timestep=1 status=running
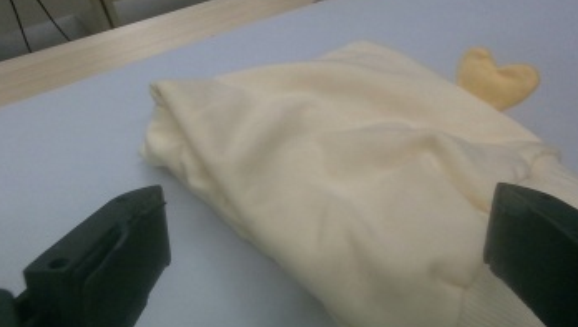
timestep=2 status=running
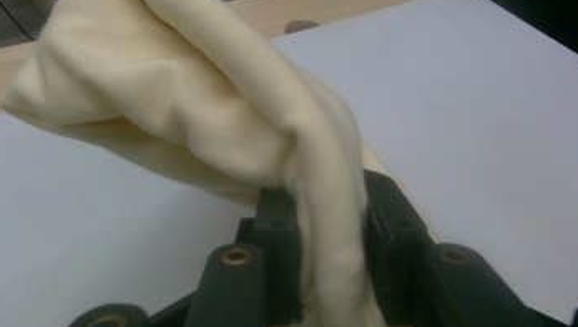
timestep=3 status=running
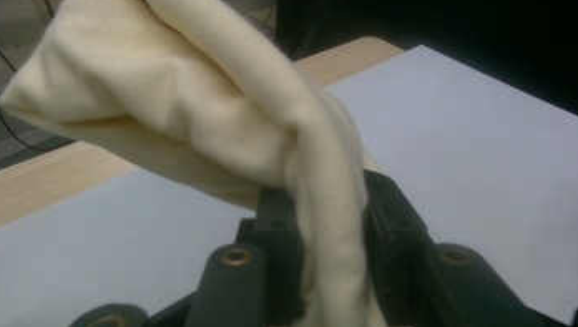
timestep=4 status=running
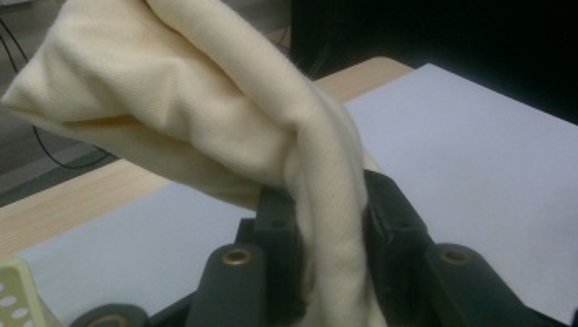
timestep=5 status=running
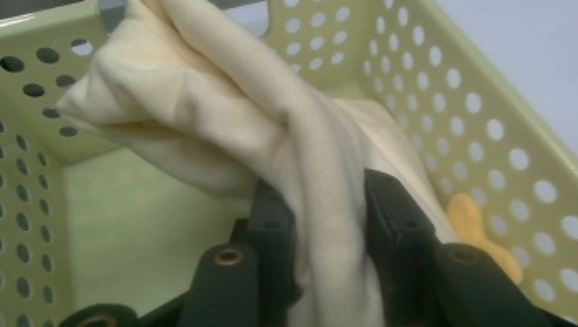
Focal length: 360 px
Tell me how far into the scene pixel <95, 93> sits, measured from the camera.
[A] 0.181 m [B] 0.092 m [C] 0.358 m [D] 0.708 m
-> B
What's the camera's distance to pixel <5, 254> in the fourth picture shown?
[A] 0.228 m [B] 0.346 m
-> B
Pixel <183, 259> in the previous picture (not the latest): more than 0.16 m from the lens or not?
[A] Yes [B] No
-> A
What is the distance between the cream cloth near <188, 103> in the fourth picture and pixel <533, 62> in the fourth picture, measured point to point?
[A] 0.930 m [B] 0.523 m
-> A
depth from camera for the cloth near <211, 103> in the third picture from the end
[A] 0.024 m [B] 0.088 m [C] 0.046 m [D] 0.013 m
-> B
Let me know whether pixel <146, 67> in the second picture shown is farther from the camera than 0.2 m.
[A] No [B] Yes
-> A
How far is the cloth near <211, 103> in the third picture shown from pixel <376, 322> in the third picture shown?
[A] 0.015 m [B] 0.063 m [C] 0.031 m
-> B
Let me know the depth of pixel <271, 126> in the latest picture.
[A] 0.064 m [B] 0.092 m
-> B
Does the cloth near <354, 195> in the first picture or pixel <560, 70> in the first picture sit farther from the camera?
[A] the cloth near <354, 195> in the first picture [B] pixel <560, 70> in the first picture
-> B
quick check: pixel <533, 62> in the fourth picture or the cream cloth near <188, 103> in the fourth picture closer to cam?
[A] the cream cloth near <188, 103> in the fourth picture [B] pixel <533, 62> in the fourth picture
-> A
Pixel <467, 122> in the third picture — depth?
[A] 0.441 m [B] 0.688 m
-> A
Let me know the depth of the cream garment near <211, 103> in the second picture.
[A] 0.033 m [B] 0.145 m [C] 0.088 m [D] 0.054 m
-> C
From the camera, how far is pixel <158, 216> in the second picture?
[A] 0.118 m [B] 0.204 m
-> B
